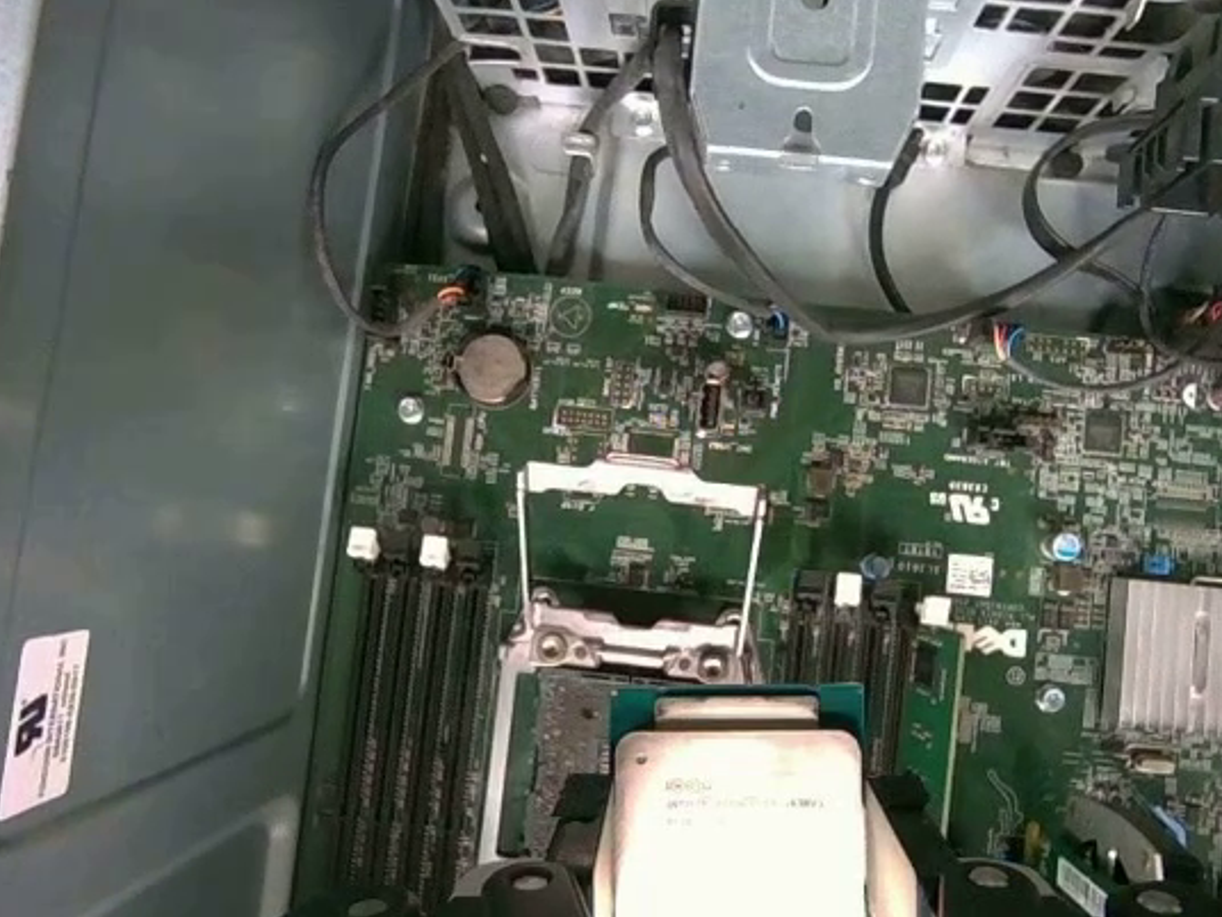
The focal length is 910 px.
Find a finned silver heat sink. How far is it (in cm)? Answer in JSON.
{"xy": [1188, 667], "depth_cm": 24.9}
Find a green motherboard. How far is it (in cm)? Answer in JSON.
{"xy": [990, 450], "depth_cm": 26.5}
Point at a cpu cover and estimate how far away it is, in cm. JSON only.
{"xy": [641, 482], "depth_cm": 26.5}
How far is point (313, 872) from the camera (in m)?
0.260
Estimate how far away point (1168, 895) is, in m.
0.106
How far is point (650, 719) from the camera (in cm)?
16.1
